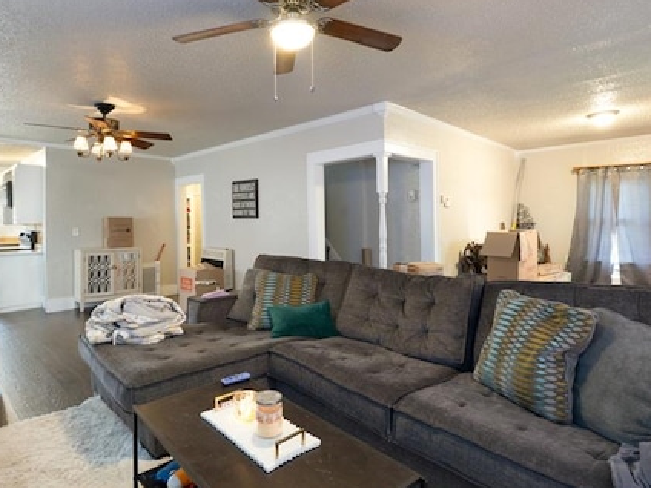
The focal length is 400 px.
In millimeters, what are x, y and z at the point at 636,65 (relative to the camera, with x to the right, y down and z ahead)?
(2338, -1365, 3120)

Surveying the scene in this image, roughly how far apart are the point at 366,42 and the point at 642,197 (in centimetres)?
553

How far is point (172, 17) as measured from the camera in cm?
213

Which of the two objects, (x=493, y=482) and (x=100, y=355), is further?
(x=100, y=355)

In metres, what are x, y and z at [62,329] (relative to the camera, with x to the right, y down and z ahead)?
(-3.16, 1.01, 4.62)

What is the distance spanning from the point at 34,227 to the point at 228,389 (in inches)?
247

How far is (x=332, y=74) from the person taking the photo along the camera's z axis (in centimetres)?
313

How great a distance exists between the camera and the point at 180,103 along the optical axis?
12.2ft

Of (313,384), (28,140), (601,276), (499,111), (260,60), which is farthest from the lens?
(601,276)

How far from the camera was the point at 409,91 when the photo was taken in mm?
3606

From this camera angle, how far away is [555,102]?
403cm

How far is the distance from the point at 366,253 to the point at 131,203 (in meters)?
3.92

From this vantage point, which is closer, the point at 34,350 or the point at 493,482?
the point at 493,482

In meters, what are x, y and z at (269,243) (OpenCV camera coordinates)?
(-0.75, -0.02, 5.18)

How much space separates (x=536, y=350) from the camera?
6.13 feet

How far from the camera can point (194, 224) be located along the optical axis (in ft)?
26.0

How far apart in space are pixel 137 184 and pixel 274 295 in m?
4.44

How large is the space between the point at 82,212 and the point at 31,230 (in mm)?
1108

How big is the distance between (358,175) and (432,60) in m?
2.81

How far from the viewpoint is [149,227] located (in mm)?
6609

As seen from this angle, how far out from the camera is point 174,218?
272 inches

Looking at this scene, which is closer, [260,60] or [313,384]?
[313,384]

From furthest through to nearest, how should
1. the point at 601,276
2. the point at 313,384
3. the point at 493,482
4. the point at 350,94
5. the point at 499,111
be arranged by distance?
1. the point at 601,276
2. the point at 499,111
3. the point at 350,94
4. the point at 313,384
5. the point at 493,482
